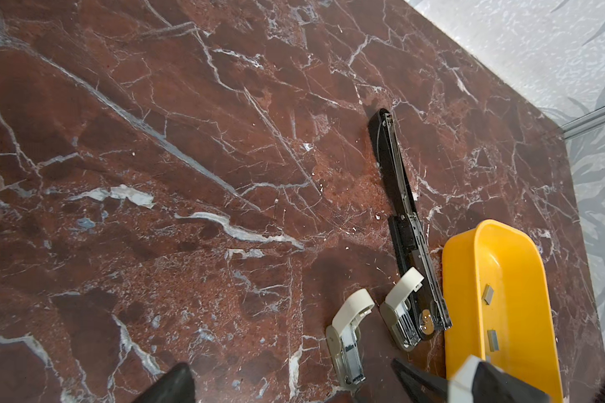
fingertips to the long black stapler at (404,212) along approach axis	26 cm
left/right shift for the long black stapler at (404,212)	Right by 10 cm
